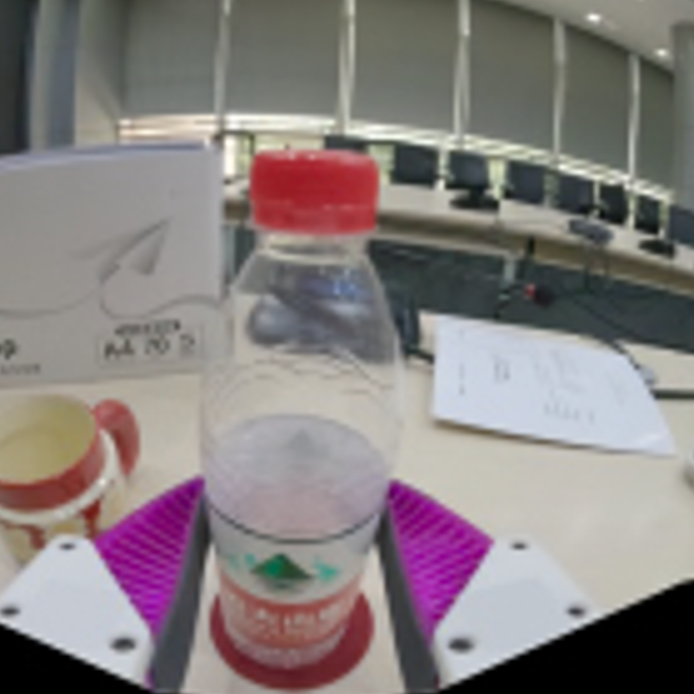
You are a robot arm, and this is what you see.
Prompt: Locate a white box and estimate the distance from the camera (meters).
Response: (67, 272), 0.319 meters

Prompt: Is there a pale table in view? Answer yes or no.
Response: Yes.

